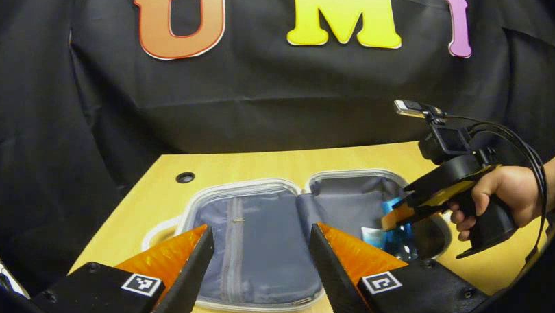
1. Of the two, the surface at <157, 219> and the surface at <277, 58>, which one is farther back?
the surface at <277, 58>
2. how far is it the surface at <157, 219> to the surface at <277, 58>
51.0 centimetres
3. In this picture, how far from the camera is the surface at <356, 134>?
65.3 centimetres
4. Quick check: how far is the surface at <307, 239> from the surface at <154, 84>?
57.4 centimetres
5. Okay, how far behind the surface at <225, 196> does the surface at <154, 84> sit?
11.5 centimetres
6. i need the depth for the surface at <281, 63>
50.9 centimetres
